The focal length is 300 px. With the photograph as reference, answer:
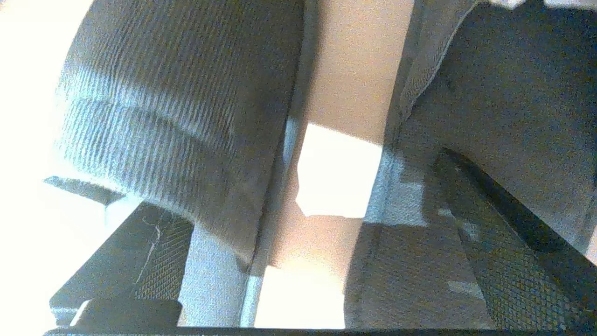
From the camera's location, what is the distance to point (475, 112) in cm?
13.0

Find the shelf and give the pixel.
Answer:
(359, 70)

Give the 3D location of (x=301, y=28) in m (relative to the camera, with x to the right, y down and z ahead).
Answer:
(0.000, -0.065, 0.139)

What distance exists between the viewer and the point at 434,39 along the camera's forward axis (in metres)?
0.126

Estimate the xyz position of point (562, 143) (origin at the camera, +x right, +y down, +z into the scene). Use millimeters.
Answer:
(111, -11, 125)

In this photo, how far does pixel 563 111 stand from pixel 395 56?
74mm

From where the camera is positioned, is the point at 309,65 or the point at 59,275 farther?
the point at 59,275

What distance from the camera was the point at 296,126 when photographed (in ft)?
0.481

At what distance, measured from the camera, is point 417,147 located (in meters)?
0.133

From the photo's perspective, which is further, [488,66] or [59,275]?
[59,275]

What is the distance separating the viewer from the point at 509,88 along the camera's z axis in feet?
0.420

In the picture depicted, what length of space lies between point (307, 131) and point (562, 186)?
11.2cm

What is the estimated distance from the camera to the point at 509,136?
0.421 ft

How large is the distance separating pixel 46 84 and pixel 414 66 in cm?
19.1

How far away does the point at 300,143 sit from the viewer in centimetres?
14.7

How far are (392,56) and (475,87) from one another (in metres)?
0.038

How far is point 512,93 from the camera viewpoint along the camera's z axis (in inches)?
5.04
